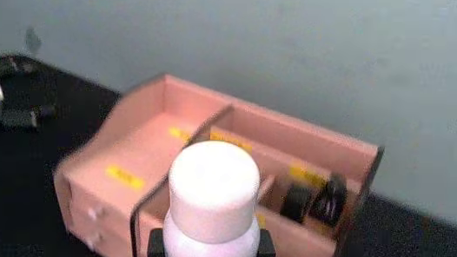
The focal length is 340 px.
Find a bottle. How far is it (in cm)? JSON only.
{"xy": [210, 226], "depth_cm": 12.0}
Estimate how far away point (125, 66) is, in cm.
67.3
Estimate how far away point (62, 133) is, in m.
0.576
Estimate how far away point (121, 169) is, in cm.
37.4
